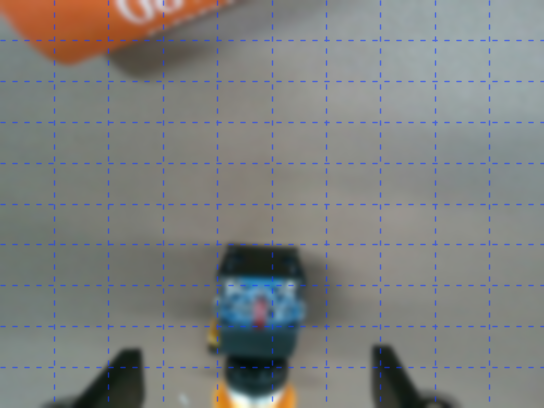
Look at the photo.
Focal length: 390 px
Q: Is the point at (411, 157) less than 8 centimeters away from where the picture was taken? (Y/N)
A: N
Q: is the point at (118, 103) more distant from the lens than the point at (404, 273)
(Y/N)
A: N
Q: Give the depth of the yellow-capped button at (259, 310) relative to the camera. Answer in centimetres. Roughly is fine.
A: 16 centimeters
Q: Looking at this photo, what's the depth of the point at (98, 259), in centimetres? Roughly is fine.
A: 18 centimeters
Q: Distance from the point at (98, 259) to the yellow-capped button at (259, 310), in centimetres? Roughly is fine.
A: 8 centimeters
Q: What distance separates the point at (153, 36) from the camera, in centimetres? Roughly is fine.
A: 14 centimeters
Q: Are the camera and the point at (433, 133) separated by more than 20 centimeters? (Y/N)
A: N
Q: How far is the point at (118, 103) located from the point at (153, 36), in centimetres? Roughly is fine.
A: 3 centimeters
